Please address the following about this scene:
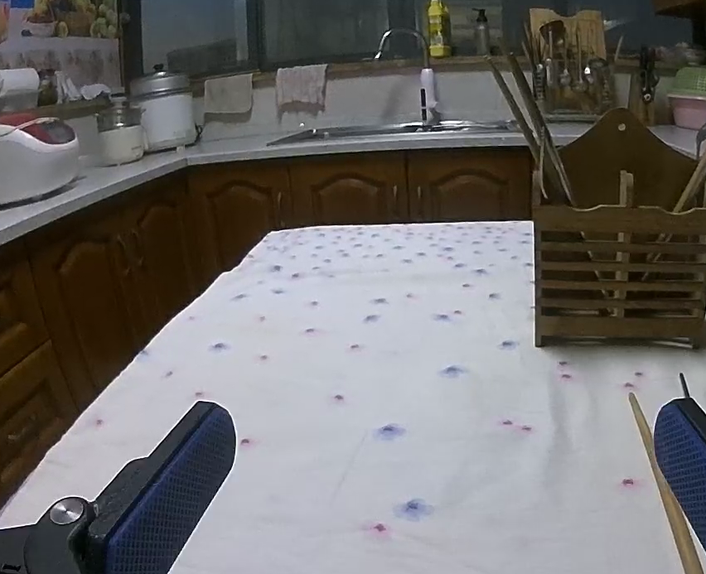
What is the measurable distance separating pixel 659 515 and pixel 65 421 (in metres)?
1.180

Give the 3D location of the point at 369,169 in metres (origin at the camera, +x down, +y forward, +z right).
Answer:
(-0.338, 1.452, 0.042)

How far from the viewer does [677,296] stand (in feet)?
1.116

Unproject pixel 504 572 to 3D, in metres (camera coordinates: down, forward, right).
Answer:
(0.133, 0.202, 0.064)

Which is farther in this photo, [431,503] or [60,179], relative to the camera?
[60,179]

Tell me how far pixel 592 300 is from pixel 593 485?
0.556ft

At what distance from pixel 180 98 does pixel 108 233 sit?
78.7 cm

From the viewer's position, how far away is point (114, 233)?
1.245m

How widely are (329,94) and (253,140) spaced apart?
0.381m

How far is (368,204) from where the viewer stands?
1.490 meters

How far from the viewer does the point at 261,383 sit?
381 mm

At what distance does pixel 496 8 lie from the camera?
1.812 meters

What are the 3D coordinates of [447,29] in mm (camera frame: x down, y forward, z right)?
(-979, 1748, 330)

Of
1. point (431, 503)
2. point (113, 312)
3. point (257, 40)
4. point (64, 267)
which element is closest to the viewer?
point (431, 503)

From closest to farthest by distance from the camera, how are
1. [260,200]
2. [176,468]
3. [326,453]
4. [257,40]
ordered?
1. [176,468]
2. [326,453]
3. [260,200]
4. [257,40]

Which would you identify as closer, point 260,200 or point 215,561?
point 215,561

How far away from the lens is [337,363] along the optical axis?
1.316 feet

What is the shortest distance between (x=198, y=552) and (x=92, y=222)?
44.24 inches

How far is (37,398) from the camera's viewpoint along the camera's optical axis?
946 mm

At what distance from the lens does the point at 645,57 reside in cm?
144.4

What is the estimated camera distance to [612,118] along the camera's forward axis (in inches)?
14.32

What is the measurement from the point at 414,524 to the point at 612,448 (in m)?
0.127

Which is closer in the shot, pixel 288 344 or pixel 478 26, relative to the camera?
pixel 288 344
